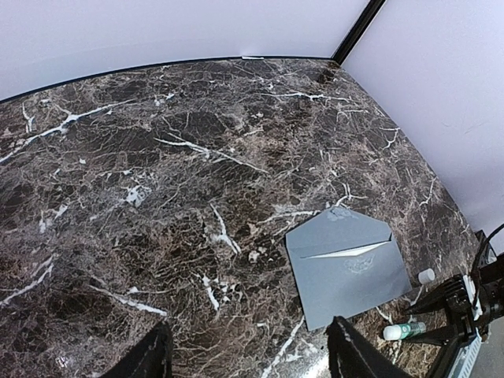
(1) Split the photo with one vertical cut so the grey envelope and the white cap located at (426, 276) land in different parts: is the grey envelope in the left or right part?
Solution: left
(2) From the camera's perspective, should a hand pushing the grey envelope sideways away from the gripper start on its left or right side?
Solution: left
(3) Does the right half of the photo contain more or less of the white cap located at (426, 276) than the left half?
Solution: more
